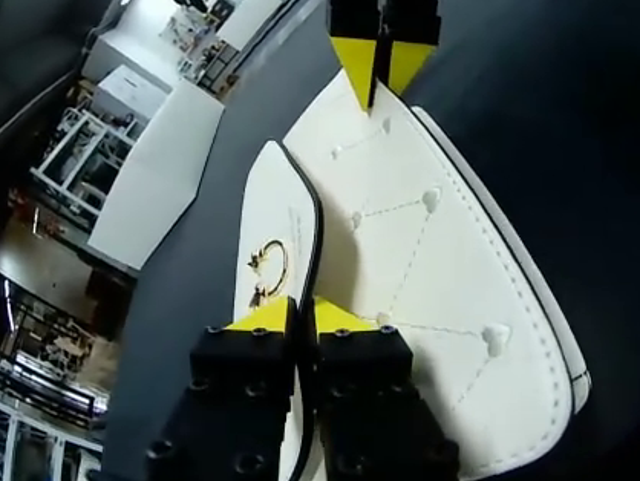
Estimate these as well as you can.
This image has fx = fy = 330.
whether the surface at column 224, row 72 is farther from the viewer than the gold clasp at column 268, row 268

yes

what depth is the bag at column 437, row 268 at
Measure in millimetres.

90 millimetres

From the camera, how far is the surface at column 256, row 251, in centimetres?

16.6 centimetres

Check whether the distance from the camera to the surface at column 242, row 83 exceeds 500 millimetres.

yes

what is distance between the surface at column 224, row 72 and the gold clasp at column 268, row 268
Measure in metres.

5.828 metres

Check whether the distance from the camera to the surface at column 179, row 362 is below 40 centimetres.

yes

